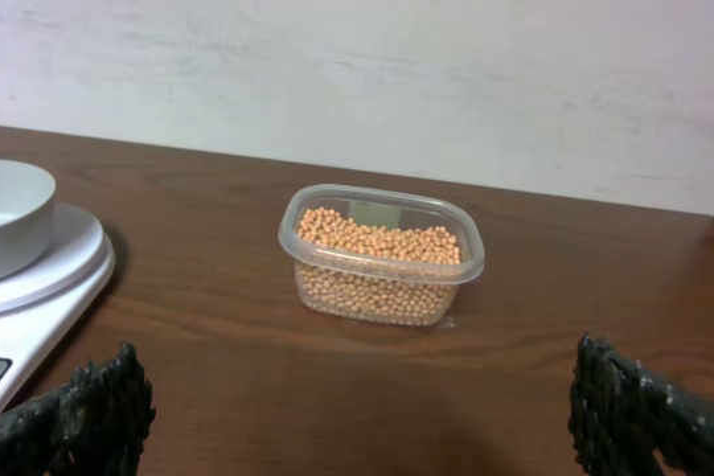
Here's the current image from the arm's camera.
Q1. How far to the left or right of where the gripper is pointing is the white scale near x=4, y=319?
A1. left 229 mm

Q2. How far forward is the white scale, measured from the fingertips along where the gripper points?
A2. 158 mm

